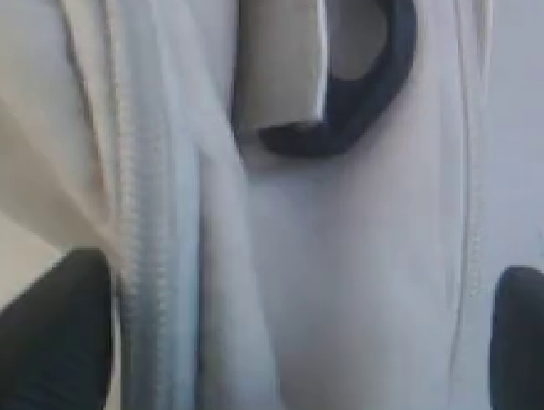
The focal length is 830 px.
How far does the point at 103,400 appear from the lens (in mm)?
121

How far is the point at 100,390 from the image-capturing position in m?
0.12

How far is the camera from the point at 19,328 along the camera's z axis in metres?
0.10

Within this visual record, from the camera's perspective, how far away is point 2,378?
0.09 meters

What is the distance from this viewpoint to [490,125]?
28.1cm

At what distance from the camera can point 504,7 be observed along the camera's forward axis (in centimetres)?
28.0

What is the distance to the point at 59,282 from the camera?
106mm
